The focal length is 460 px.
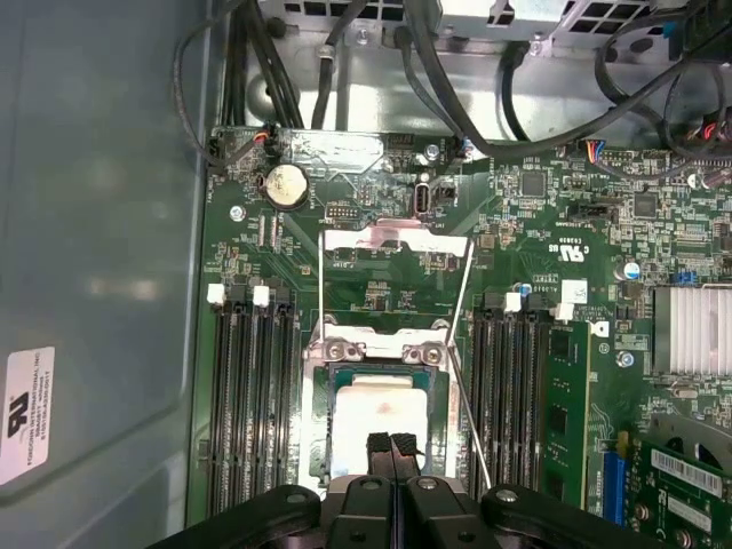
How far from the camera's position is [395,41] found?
0.793 feet

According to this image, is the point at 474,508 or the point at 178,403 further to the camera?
the point at 178,403

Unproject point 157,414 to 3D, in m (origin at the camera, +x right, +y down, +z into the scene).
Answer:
(-0.084, 0.055, 0.185)

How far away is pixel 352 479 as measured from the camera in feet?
0.38

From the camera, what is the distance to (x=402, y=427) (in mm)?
204

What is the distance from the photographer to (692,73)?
0.796ft

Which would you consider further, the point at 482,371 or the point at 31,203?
the point at 482,371

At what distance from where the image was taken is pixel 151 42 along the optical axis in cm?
16.4

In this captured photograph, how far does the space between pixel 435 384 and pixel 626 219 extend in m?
0.13

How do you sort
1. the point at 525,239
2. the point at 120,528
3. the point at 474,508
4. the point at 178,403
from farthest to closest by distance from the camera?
the point at 525,239 > the point at 178,403 > the point at 120,528 > the point at 474,508

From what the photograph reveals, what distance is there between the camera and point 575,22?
0.753 feet

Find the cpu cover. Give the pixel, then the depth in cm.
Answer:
(395, 239), 21.0 cm

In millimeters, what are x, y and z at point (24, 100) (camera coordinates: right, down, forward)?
(-78, -41, 103)

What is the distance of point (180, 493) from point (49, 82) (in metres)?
0.18

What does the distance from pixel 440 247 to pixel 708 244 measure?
0.456 feet

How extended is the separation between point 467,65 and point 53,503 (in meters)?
0.26

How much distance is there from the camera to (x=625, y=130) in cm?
24.3

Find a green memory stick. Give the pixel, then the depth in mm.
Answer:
[566, 400], 200 mm

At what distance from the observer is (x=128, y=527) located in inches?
6.56
